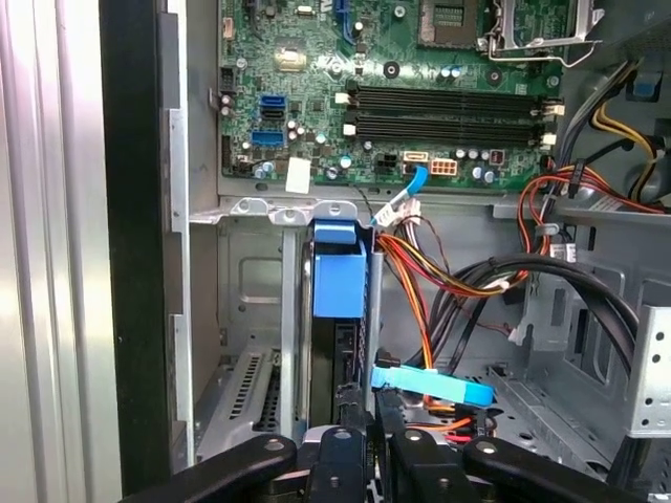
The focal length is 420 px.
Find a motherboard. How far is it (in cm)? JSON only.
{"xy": [364, 89], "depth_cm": 29.5}
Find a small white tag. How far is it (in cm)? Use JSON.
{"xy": [299, 167], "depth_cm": 26.1}
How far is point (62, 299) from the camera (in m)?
0.329
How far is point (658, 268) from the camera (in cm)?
21.5
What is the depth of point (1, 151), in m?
0.309
